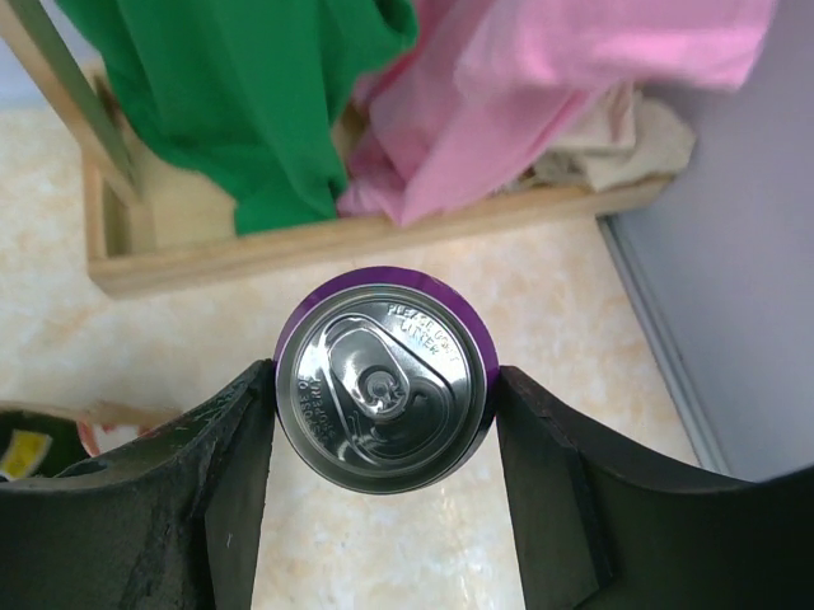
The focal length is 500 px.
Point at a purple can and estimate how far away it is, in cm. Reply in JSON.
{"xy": [386, 356], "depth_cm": 12.8}
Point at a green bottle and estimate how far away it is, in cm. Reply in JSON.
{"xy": [41, 445], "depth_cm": 29.7}
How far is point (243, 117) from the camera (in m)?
0.44
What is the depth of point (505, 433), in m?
0.13
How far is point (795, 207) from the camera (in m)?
0.40
